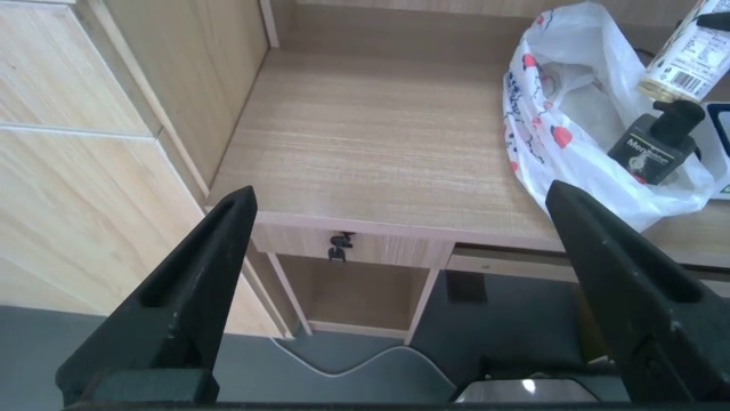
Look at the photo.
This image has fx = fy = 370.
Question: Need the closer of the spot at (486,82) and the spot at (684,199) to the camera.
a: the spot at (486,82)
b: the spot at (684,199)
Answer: b

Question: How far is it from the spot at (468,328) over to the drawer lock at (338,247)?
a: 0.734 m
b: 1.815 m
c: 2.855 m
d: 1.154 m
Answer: a

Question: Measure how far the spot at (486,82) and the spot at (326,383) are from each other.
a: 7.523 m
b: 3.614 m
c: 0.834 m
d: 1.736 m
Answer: c

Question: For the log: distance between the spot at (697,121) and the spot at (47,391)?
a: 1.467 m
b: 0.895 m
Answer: a

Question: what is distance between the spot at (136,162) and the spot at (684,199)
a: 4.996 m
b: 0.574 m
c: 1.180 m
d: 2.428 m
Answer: b

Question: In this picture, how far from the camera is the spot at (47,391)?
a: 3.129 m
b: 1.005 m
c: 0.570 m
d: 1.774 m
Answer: b

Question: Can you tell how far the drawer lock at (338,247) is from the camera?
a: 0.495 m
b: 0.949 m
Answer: a

